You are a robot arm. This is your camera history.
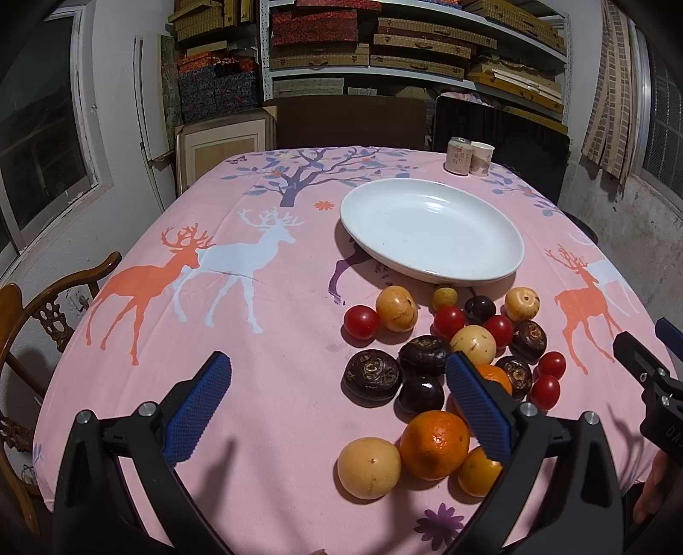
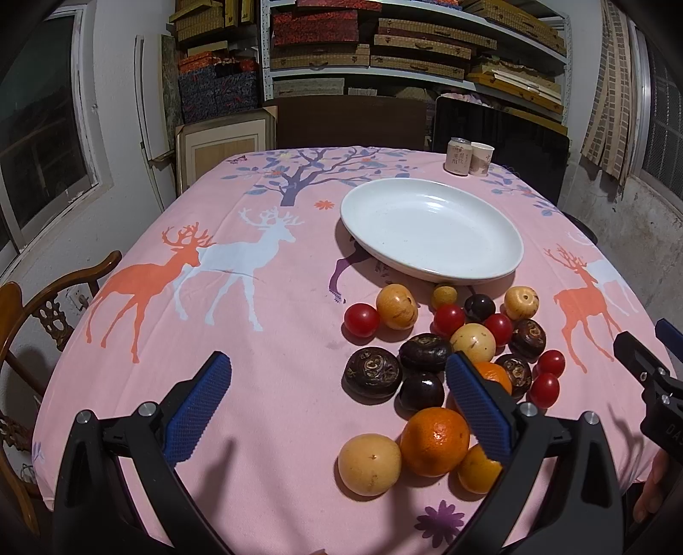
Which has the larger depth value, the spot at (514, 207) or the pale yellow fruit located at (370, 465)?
The spot at (514, 207).
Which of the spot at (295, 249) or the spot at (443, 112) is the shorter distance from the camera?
The spot at (295, 249).
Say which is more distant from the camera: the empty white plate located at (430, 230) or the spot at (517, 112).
The spot at (517, 112).
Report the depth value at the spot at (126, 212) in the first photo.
Around 1.027m.
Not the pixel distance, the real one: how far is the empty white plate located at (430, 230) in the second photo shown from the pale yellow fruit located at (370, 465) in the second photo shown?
Around 0.313m.
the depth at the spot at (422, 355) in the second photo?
Around 0.190m.
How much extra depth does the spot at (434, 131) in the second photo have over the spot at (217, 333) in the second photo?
Around 0.958m.
